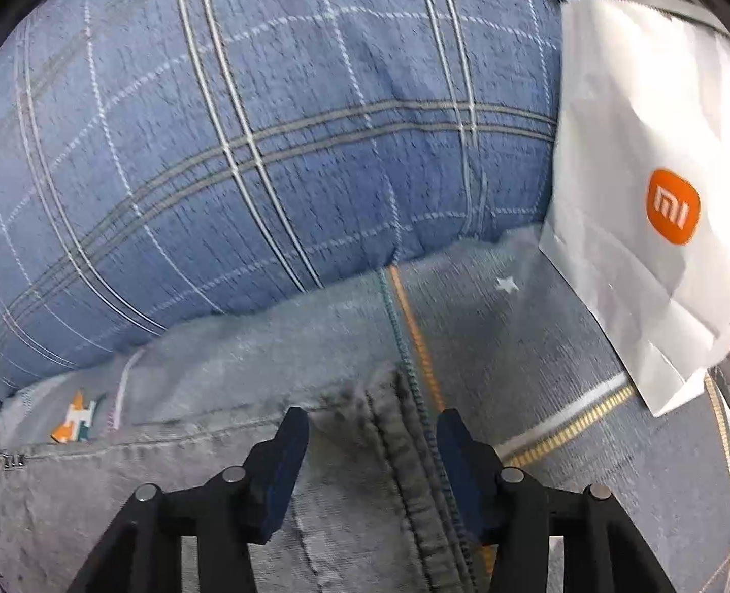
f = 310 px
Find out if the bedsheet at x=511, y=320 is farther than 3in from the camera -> Yes
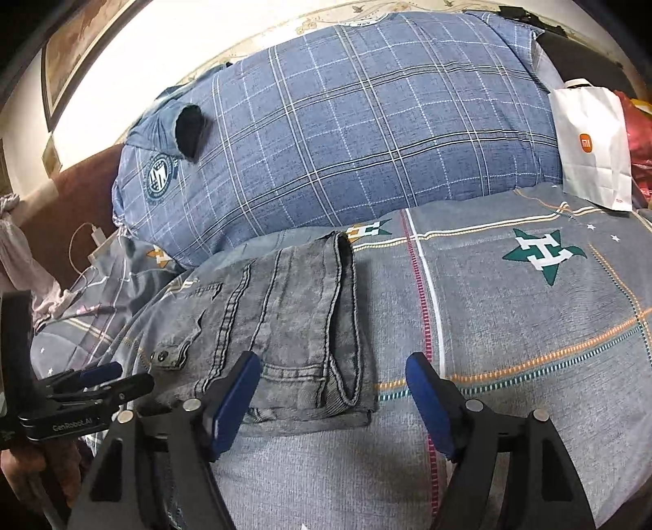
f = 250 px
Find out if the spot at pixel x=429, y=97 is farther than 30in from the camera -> No
